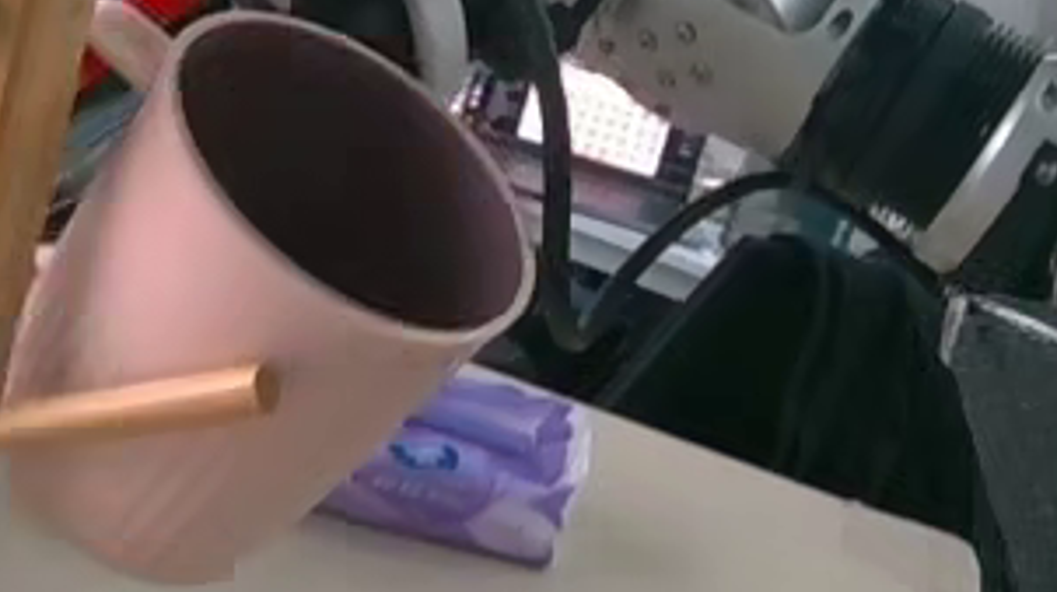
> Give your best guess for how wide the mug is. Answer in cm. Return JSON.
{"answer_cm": 7.0}
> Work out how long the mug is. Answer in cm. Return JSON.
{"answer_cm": 11.3}
